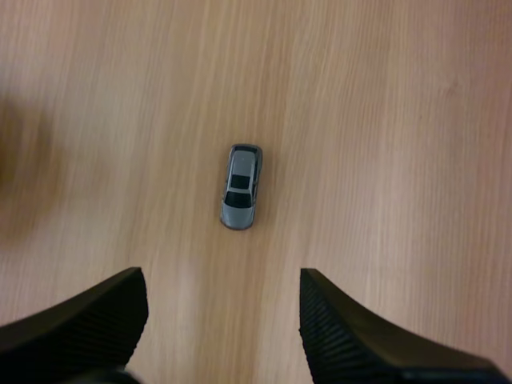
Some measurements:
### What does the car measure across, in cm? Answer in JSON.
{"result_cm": 2.4}

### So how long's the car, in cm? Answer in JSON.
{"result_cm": 6.8}

